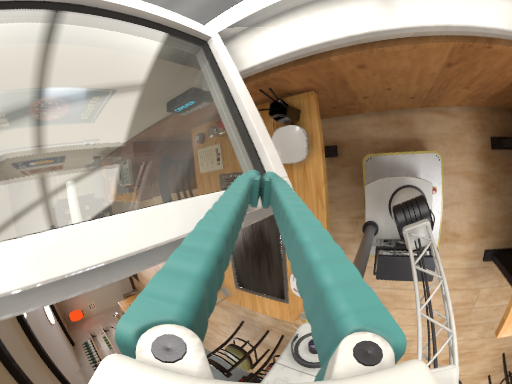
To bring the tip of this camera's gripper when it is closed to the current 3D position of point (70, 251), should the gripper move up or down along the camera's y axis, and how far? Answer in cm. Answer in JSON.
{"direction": "down", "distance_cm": 5.5}

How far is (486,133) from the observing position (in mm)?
770

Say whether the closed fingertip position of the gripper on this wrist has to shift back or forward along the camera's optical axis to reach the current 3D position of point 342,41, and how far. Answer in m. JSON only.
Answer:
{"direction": "forward", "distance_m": 0.078}

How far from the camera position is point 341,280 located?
0.267 ft

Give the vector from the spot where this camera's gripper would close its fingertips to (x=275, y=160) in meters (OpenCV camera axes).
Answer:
(0.034, -0.060, 0.133)

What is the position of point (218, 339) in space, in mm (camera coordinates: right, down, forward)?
(-632, 2486, 2899)

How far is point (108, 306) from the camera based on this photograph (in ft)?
13.898

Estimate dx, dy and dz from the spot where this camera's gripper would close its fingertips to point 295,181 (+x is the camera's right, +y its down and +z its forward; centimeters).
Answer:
(17.3, -4.2, 64.4)

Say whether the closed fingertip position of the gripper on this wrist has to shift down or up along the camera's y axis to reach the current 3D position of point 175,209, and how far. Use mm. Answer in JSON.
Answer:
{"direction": "down", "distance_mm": 25}

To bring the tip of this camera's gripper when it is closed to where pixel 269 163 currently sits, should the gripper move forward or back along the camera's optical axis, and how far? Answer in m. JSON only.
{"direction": "forward", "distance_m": 0.118}

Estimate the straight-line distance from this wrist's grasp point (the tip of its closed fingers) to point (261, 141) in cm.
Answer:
15.6

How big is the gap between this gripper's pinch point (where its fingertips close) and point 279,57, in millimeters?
390

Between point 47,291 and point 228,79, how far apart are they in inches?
20.21

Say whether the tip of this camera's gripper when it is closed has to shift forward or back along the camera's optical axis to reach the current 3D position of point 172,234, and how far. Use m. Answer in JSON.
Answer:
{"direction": "back", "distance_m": 0.096}

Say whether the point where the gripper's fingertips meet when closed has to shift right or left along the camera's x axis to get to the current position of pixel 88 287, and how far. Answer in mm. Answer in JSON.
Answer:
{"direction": "left", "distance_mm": 186}

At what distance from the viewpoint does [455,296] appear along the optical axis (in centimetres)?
99.1

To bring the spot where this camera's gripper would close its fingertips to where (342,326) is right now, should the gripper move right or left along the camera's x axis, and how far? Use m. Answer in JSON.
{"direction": "right", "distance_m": 0.023}

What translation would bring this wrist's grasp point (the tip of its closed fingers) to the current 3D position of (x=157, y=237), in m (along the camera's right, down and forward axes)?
(-0.107, 0.052, -0.110)

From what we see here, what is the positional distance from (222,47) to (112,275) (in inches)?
22.56

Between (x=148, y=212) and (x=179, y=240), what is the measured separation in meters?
0.088
